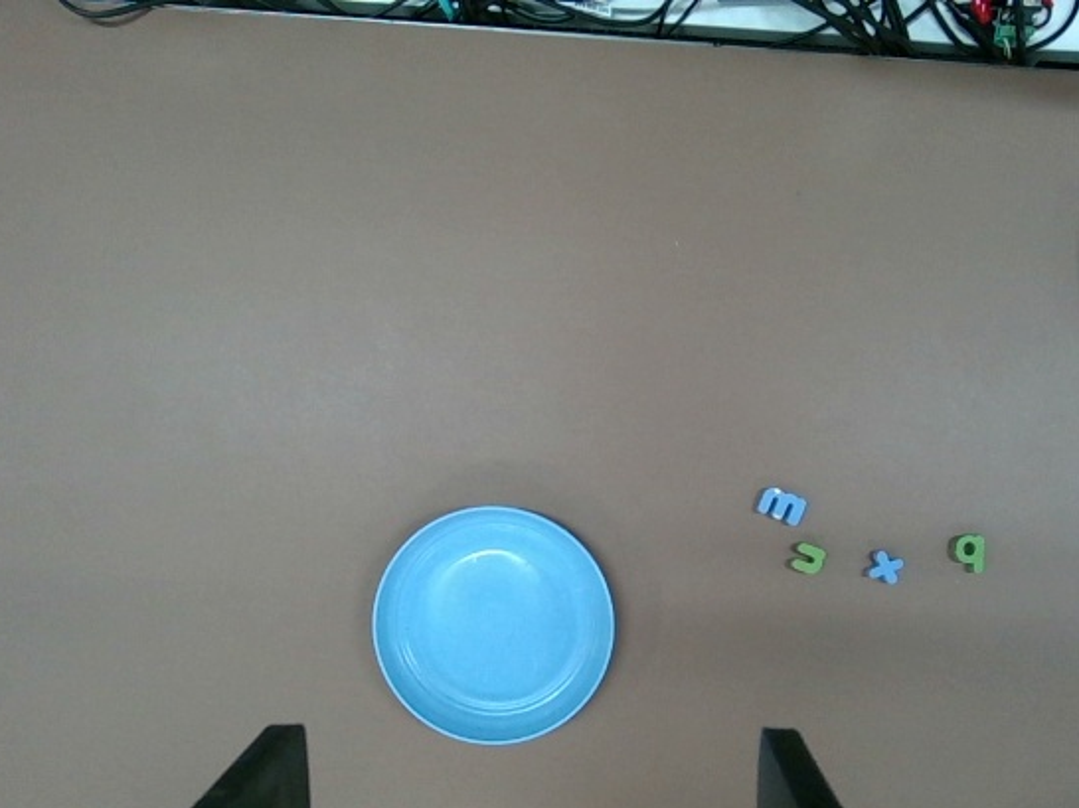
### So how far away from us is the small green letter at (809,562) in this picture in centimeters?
65.3 centimetres

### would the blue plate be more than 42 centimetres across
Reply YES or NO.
NO

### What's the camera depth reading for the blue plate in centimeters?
65.1 centimetres

